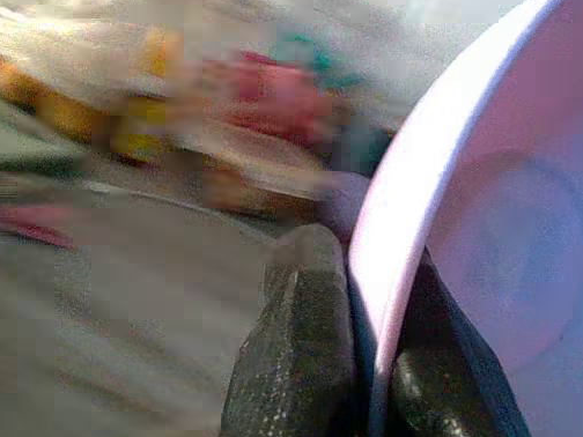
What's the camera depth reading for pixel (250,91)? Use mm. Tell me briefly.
587 mm or so.
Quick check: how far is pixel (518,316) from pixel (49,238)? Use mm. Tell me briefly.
My estimate is 329 mm.
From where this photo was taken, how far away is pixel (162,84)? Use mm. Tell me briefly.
It's roughly 522 mm from the lens.
